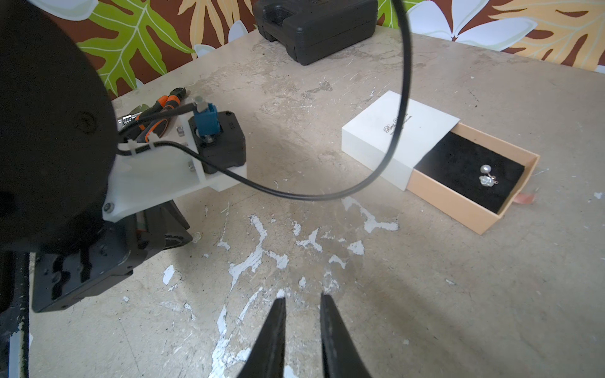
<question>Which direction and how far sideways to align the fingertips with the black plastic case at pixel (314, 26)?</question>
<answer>19 millimeters to the right</answer>
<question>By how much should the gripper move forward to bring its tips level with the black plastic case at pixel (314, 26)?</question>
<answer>397 millimeters</answer>
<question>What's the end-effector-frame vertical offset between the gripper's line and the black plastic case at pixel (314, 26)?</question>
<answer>160 millimeters up</answer>
